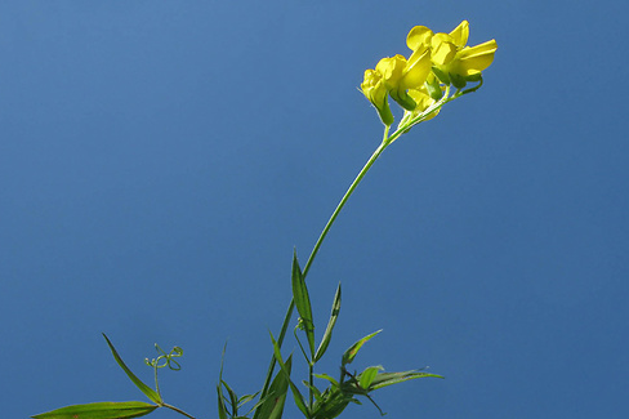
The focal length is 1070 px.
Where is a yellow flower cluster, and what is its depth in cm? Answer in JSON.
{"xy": [425, 70], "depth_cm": 25.5}
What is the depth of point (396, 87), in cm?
25.8
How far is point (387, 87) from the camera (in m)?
0.258
